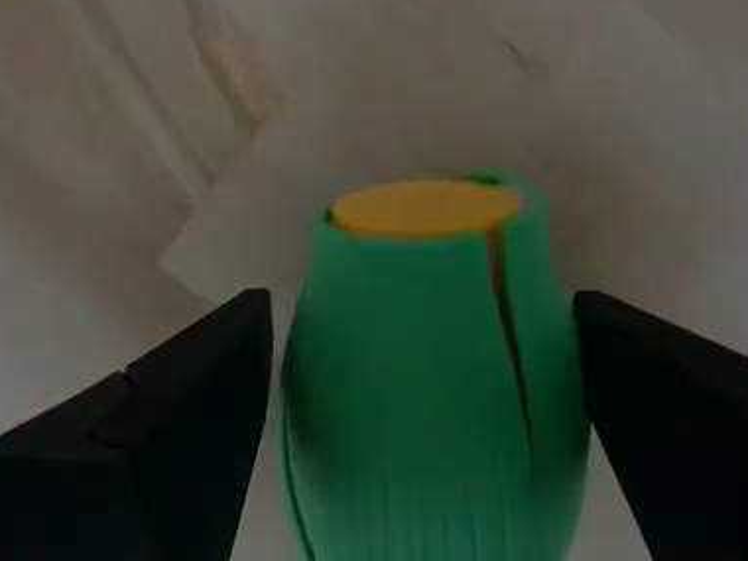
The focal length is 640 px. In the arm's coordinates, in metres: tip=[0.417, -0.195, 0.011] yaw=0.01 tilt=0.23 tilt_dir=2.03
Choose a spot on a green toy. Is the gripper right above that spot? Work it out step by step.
Green toy: pixel (430, 367)
Where the gripper would land: (423, 323)
Error right in the image: about 0.002 m
Error up in the image: about 0.001 m
Image right, in the arm's axes = (cos(yaw), sin(yaw)) = (cos(0.01), sin(0.01)) = (1.000, 0.010)
Image up, in the arm's axes = (-sin(yaw), cos(yaw)) = (-0.010, 1.000)
Move = error right * image right + error up * image up = 0.002 * (1.000, 0.010) + 0.001 * (-0.010, 1.000) = (0.002, 0.001) m
Target = tip + move = (0.417, -0.195) + (0.002, 0.001) = (0.419, -0.194) m
Length of the move = sqrt(0.002^2 + 0.001^2) = 0.002 m
Lined up (within 0.02 m)? 0.002 < 0.02, so yes
